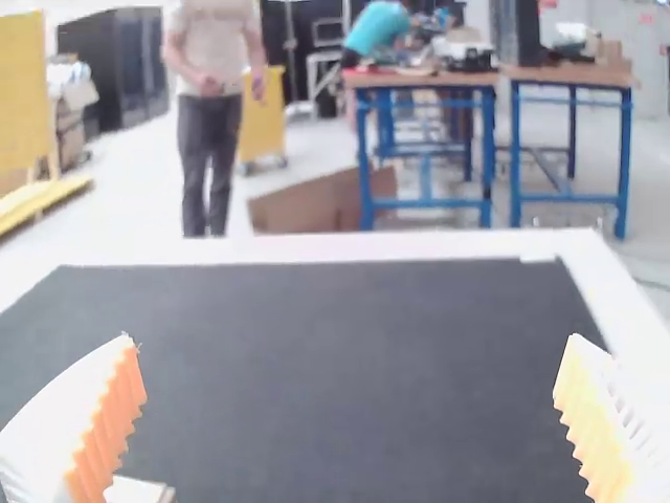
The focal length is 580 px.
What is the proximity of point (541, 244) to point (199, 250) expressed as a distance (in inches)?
27.36

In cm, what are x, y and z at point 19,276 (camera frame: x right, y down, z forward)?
(-73.0, 2.7, 110.9)

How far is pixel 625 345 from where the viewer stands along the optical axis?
0.695 meters

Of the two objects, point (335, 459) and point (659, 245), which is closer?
point (335, 459)

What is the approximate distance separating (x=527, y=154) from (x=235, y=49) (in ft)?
9.706

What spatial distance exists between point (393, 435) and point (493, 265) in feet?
1.610

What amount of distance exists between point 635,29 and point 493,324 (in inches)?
286.32

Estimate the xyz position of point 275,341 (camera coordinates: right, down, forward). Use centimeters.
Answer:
(-9.2, 10.6, 78.8)

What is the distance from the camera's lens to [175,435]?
58.8 cm

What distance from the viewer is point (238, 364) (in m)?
0.733

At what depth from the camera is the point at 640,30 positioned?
6119mm

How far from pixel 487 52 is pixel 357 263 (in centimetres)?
256.3

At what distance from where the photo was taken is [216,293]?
952 millimetres

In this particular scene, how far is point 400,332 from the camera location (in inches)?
31.02

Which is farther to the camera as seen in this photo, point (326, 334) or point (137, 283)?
point (137, 283)

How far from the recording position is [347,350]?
0.749 metres

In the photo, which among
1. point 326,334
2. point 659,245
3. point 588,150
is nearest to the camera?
point 326,334

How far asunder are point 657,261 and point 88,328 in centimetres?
311.6

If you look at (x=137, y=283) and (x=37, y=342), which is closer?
(x=37, y=342)

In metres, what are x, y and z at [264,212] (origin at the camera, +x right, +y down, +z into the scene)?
(-0.462, -0.306, 3.383)

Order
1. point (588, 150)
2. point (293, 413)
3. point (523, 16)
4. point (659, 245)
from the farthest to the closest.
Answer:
point (588, 150), point (659, 245), point (523, 16), point (293, 413)

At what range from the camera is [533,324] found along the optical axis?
0.773 m

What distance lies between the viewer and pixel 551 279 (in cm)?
91.5
